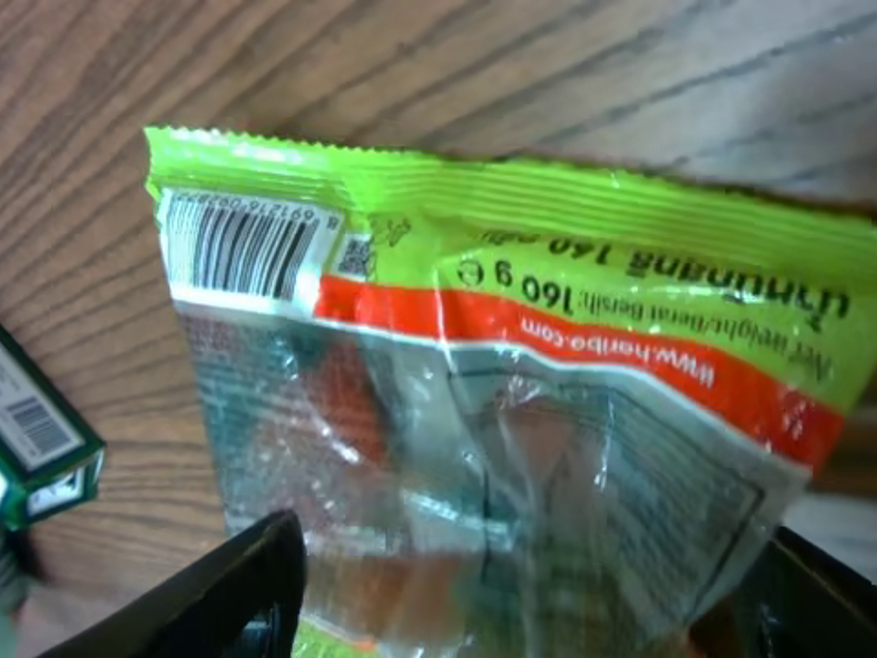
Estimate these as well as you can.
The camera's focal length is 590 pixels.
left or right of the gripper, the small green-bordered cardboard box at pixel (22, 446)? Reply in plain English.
Confirmed: left.
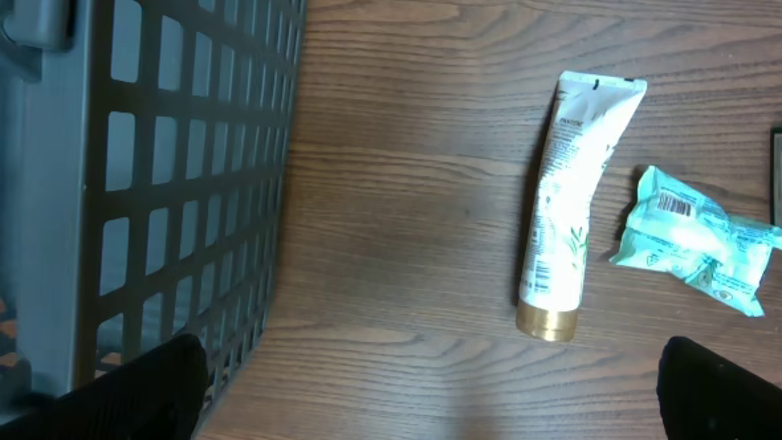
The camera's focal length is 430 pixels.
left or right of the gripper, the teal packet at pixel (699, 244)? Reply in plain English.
Confirmed: right.
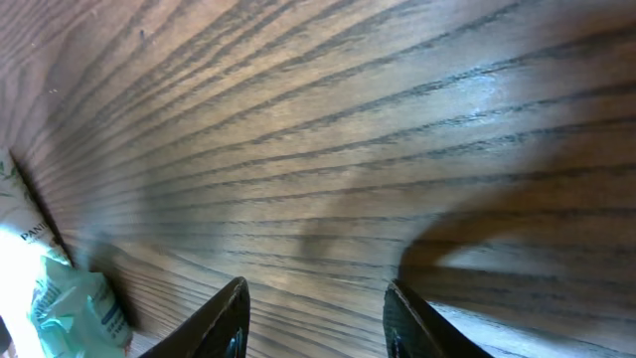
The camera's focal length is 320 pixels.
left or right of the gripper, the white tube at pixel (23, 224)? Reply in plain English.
Confirmed: left.
